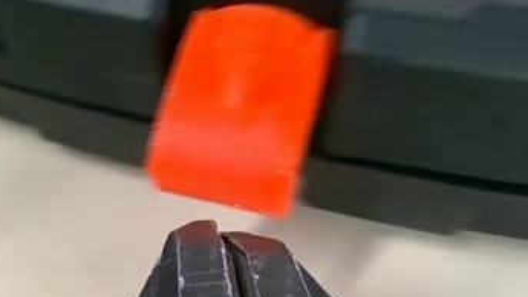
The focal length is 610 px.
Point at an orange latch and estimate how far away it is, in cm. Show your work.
Location: (241, 101)
Endpoints: (213, 201), (267, 7)
Apparent size = √((267 - 213)² + (201 - 7)²) = 201 px
Actual size ≈ 3.9 cm
Distance = focal length × actual size / apparent size = 610 × 3.9 / 201 = 11.8 cm
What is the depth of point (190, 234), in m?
0.099
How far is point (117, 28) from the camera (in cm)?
12.3
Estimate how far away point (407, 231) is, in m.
0.152
